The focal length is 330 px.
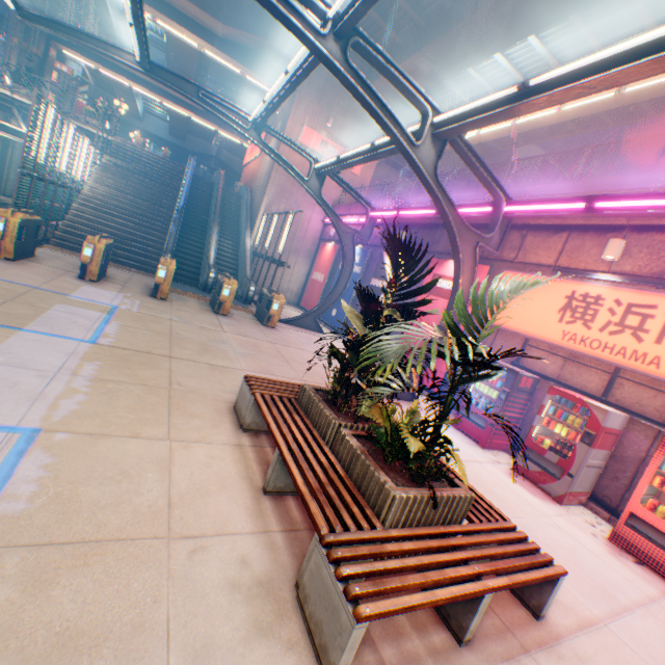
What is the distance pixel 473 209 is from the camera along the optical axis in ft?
32.8

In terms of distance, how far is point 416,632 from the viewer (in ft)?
9.28

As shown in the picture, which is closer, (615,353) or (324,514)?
(324,514)

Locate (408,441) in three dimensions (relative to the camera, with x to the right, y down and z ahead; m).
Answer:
(0.73, 1.03, 3.16)

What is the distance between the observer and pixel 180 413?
4840 mm

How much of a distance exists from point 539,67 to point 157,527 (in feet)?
74.4

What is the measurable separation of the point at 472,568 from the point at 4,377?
571 centimetres

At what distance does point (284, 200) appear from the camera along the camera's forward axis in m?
20.8

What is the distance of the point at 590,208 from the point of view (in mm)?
7273

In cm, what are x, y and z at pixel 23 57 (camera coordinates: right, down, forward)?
(-2292, -2038, 2466)

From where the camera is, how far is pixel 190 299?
12852mm

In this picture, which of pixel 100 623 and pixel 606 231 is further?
pixel 606 231

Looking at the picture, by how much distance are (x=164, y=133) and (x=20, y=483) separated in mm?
56543

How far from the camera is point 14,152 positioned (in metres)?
25.9

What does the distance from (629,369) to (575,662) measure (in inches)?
220

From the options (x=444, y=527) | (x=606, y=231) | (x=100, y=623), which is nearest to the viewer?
(x=100, y=623)

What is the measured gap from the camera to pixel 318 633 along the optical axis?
2.41 metres

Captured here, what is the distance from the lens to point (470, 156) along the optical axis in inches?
319

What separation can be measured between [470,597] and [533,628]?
1139 millimetres

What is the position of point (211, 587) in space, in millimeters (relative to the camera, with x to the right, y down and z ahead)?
(-943, 1987, 2590)

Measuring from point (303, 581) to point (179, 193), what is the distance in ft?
71.4

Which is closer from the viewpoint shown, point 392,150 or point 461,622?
point 461,622

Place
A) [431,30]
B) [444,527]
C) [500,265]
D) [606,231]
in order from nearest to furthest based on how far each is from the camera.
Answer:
[444,527]
[606,231]
[500,265]
[431,30]
